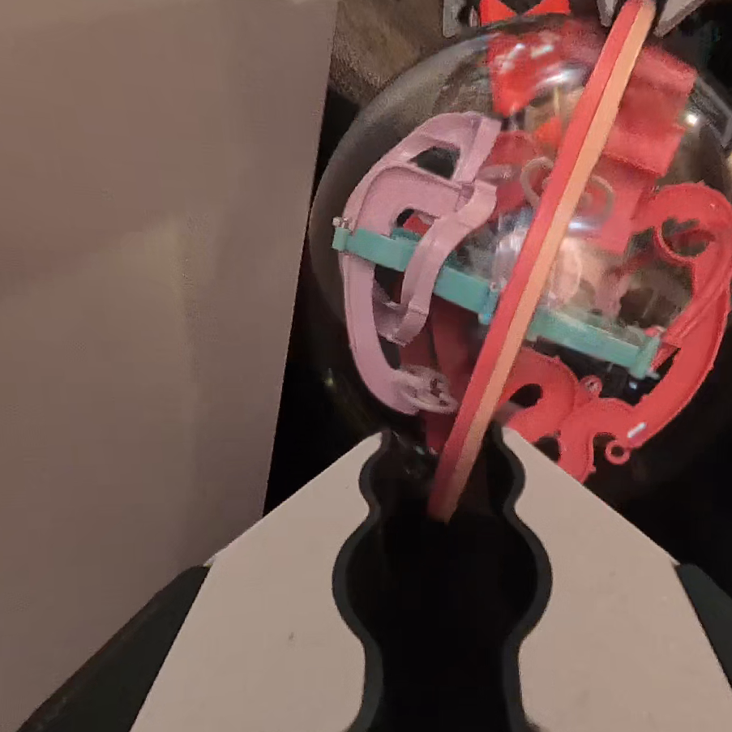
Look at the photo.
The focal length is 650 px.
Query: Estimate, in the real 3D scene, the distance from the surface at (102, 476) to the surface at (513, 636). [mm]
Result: roughly 110 millimetres
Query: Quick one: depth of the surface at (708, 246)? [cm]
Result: Estimated at 15.6 centimetres.
